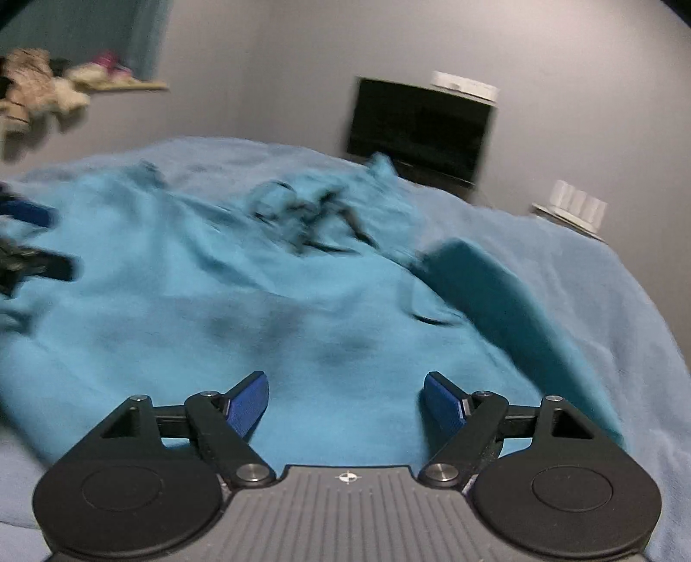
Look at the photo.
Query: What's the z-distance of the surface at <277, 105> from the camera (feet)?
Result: 6.8 feet
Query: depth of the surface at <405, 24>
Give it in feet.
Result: 4.8 feet
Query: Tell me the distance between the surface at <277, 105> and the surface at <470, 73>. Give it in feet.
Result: 4.6 feet
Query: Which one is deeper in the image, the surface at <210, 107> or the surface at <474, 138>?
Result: The surface at <210, 107>
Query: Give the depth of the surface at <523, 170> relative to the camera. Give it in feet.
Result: 5.1 feet
